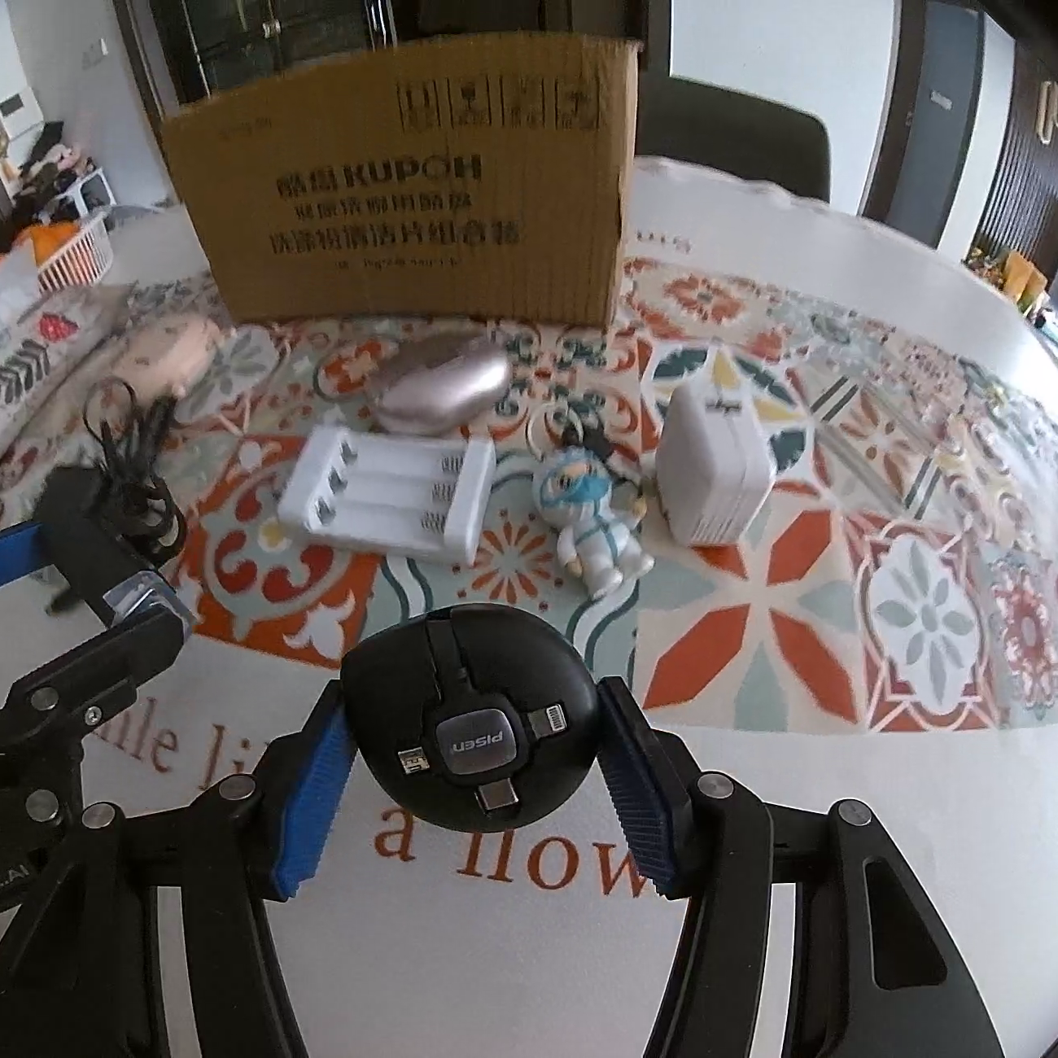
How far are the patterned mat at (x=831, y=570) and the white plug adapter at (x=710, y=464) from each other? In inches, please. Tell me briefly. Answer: It's about 3.2 in.
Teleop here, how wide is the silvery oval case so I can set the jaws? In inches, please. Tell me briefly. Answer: Maybe 2.3 in.
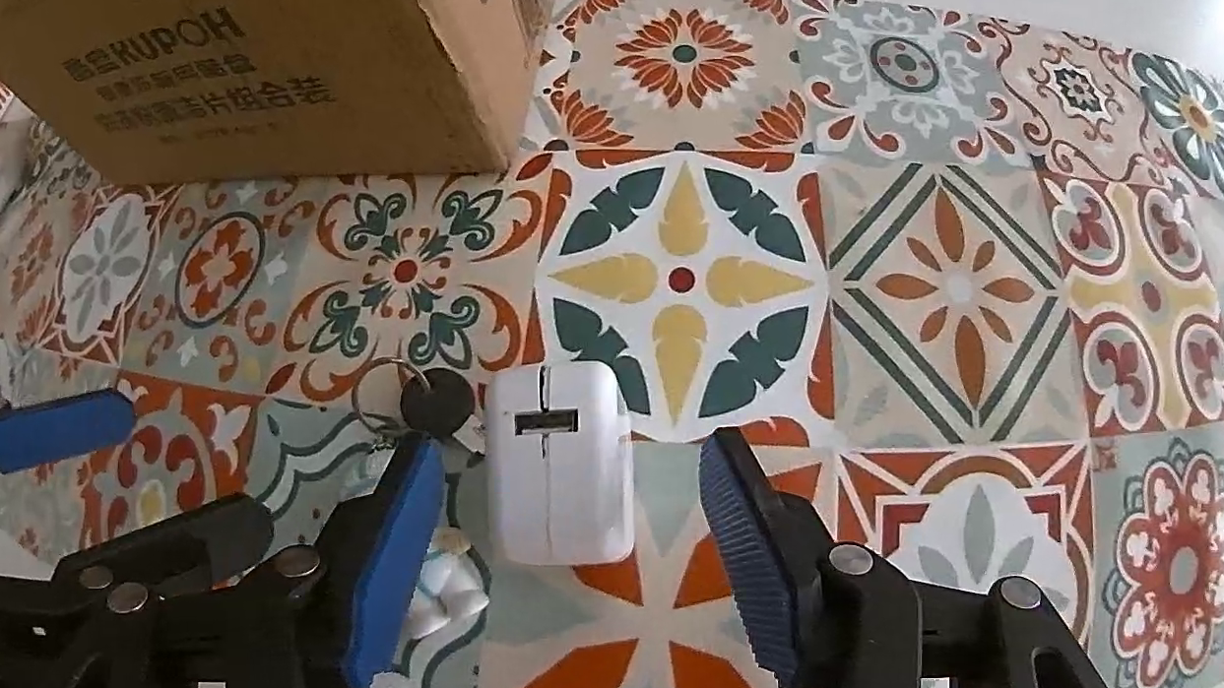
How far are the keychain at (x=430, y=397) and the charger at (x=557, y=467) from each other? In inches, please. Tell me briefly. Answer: It's about 2.6 in.
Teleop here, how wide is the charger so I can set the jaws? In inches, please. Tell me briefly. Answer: Maybe 1.2 in.
